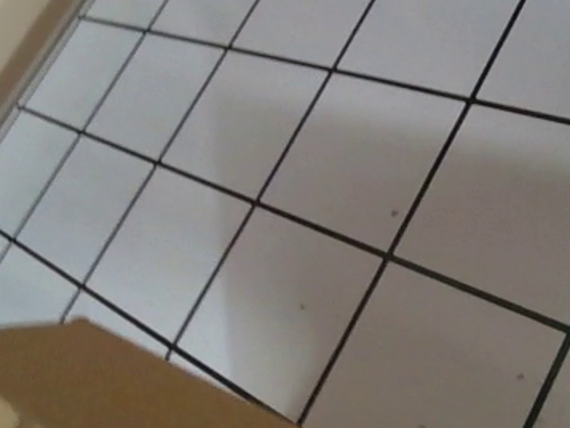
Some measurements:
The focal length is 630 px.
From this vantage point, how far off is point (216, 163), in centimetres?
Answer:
42.7 cm.
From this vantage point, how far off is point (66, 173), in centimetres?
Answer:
50.5 cm.
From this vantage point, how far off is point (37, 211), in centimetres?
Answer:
50.2 cm.
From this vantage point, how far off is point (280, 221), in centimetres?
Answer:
37.8 cm.
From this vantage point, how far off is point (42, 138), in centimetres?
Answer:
54.3 cm.
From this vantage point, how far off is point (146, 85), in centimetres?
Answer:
50.2 cm.
